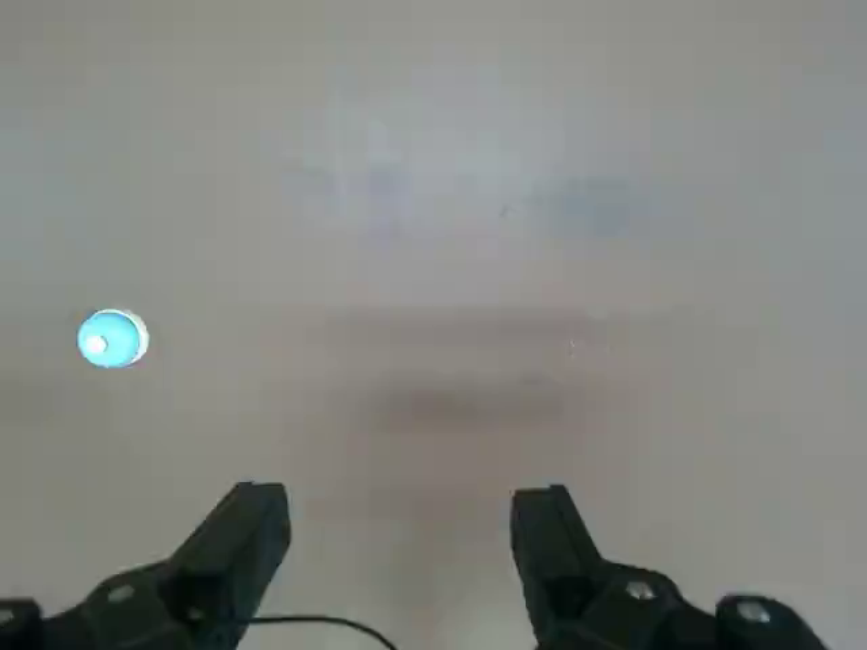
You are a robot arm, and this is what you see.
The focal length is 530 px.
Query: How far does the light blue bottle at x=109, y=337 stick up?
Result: 3.9 cm
